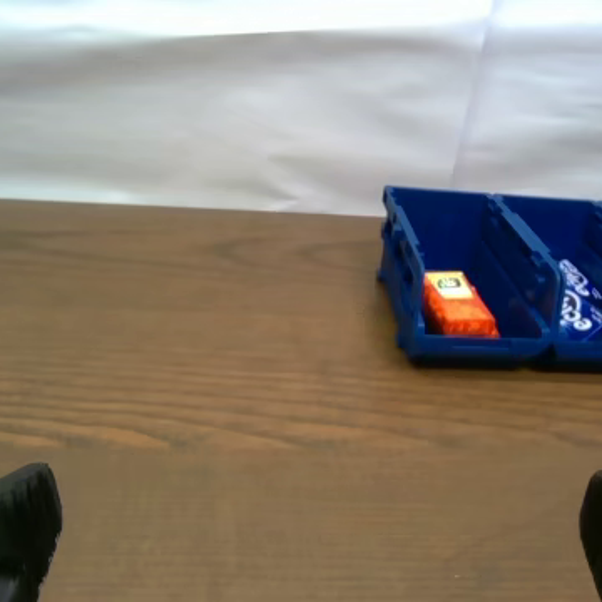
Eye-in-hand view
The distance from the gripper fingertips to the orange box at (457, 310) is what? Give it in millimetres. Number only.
306
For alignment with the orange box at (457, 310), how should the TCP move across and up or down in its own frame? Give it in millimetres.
86 to the right, then 102 down
